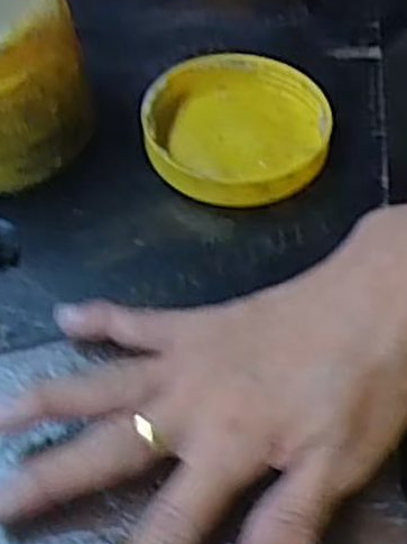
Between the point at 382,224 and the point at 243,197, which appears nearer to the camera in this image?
the point at 382,224

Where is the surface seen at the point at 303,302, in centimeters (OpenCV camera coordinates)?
(3.7, 1.1, 29.2)

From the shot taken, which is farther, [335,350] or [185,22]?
[185,22]

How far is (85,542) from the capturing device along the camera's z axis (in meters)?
0.29

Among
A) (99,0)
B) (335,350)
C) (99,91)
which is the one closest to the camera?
(335,350)

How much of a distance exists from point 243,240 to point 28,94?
11.9 cm

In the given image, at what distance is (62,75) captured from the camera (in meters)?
0.39

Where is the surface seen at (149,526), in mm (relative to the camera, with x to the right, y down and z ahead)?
(-19, 88, 272)

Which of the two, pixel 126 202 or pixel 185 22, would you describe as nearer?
pixel 126 202

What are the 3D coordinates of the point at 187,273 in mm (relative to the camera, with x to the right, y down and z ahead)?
(-7, 1, 387)

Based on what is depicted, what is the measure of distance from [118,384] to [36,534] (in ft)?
0.21

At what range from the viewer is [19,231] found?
41.0 centimetres

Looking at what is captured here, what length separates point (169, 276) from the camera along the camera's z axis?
38.7 centimetres

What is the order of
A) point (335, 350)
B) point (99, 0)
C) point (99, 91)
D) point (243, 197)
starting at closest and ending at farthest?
point (335, 350), point (243, 197), point (99, 91), point (99, 0)

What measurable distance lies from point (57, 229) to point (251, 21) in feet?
0.59

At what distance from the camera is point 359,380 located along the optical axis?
265 mm

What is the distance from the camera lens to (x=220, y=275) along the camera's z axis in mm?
385

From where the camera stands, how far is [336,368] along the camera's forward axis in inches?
10.50

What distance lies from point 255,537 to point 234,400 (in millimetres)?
46

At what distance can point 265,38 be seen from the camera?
47.9cm

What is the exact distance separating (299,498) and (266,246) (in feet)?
0.51

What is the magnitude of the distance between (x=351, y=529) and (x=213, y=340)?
0.09 m

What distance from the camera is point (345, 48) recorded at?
1.529 ft
